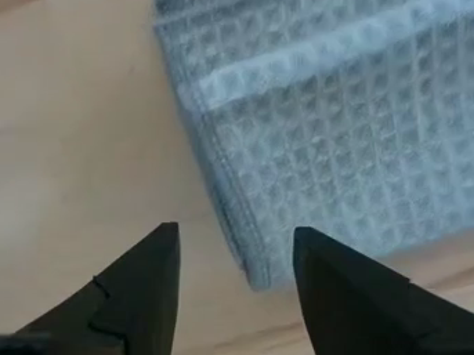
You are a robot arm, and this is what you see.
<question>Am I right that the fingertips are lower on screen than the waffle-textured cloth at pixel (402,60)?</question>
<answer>yes</answer>
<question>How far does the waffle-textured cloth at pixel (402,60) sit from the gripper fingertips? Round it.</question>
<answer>8 centimetres</answer>
